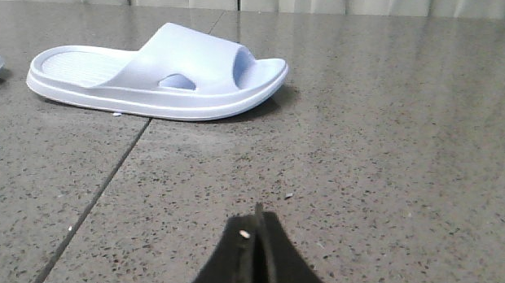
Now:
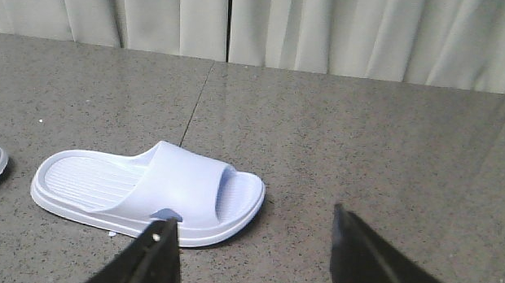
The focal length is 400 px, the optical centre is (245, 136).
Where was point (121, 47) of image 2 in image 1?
[129, 5]
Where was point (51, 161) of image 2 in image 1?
[49, 53]
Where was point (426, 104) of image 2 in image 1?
[458, 29]
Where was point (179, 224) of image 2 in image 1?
[192, 92]
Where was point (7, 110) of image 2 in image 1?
[9, 41]
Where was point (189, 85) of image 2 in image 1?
[200, 24]
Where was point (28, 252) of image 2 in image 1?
[20, 128]
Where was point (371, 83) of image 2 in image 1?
[395, 18]
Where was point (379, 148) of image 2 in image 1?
[413, 55]
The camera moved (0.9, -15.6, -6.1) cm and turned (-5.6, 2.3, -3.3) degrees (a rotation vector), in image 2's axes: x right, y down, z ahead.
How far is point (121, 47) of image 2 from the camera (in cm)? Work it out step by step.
Same point in image 1: (129, 5)
Lens distortion: small
Without the rotation = (129, 5) rotated by (5.6, -2.3, 3.3) degrees = (116, -49)
Parallax in y = -49 - 47 = -96 px
Pixels from centre = -49 - 136 = -185 px
Depth = (focal length · move down - pixels from centre · move ahead) / parallax = (400 · (-15.6) - (-185) · (-6.1)) / (-96) = (-6240 - 1128.5) / (-96) = -7368.5 / (-96) = 76.8 cm
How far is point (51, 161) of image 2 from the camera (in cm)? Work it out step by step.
Same point in image 1: (49, 53)
Lens distortion: small
Without the rotation = (49, 53) rotated by (5.6, -2.3, 3.3) degrees = (29, -3)
Parallax in y = -3 - 161 = -164 px
Pixels from centre = -3 - 136 = -139 px
Depth = (focal length · move down - pixels from centre · move ahead) / parallax = (400 · (-15.6) - (-139) · (-6.1)) / (-164) = (-6240 - 847.9) / (-164) = -7087.9 / (-164) = 43.2 cm
